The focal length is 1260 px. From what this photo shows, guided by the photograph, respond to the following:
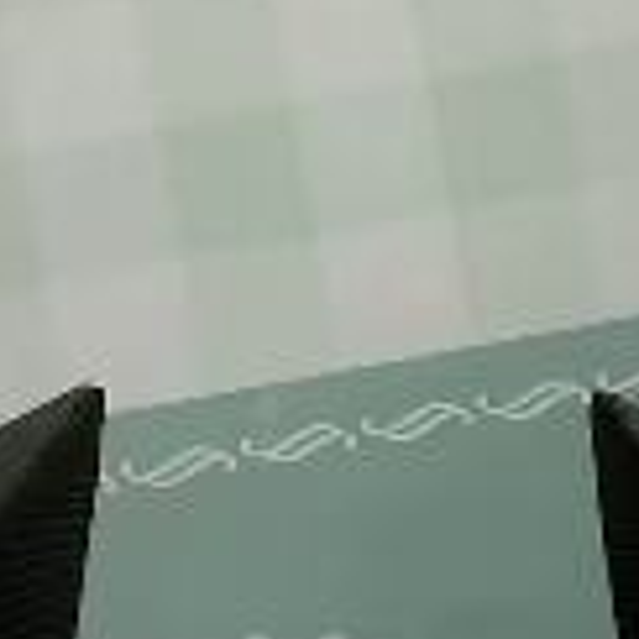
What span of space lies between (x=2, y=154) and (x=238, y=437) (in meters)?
0.104

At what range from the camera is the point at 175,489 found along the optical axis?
365mm

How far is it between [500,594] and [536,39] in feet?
0.524

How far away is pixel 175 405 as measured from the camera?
14.25 inches

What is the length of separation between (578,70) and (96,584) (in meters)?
0.201

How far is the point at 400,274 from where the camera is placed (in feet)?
1.171

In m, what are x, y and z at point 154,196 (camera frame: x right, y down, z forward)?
(-0.046, -0.035, 0.355)

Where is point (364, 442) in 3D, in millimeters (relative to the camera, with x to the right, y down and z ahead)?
(13, 35, 363)

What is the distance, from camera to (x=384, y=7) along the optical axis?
34.8cm

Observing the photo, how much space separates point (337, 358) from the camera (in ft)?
1.181

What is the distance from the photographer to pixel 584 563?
36.6cm

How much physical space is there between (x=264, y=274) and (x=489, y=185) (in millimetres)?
69

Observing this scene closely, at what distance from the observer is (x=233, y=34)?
0.349m

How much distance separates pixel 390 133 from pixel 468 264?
0.142ft

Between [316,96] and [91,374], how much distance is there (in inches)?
3.98

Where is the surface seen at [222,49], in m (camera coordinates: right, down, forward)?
(-0.027, -0.076, 0.350)

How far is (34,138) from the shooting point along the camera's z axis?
1.159 feet

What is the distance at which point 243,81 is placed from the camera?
35.1cm
